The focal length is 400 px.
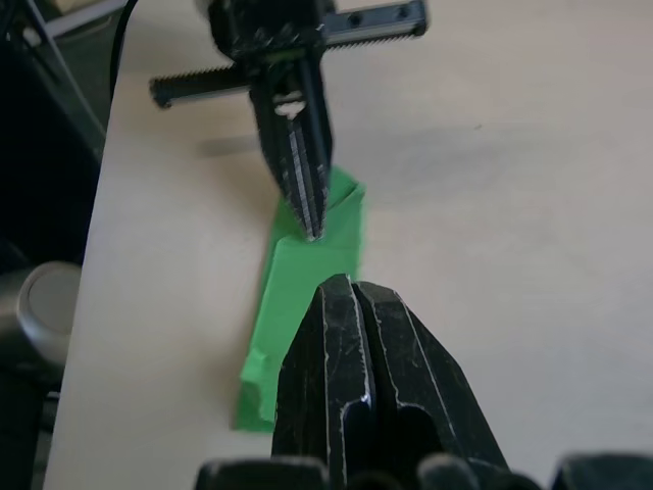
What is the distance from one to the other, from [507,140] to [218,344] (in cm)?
16.4

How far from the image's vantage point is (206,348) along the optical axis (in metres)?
0.142

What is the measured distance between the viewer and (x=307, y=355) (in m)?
0.067

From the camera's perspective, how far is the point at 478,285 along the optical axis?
150 millimetres

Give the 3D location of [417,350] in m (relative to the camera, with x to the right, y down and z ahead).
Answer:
(0.015, 0.018, 0.067)

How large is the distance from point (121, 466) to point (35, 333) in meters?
0.207

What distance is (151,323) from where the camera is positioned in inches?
5.86

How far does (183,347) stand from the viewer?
143 mm

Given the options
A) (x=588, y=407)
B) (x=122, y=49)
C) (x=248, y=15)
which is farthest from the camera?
(x=122, y=49)

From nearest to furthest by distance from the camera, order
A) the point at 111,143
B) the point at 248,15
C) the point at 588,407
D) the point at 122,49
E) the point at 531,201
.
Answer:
the point at 588,407
the point at 248,15
the point at 531,201
the point at 111,143
the point at 122,49

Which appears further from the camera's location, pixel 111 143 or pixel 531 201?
pixel 111 143

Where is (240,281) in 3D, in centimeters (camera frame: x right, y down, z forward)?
(-3.4, 1.5, 15.8)

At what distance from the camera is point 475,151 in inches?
7.58

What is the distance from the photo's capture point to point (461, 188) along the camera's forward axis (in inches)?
7.06

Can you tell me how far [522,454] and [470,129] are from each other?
0.148m

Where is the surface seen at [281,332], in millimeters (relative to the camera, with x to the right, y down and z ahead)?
(-17, 32, 145)

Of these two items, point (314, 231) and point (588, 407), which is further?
point (314, 231)

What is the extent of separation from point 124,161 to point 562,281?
0.206m

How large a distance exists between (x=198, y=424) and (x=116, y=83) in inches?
8.33

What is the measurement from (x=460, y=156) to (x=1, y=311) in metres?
0.313

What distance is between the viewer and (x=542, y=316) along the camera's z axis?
0.141 metres

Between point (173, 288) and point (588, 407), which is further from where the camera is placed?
point (173, 288)

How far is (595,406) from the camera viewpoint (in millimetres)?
123
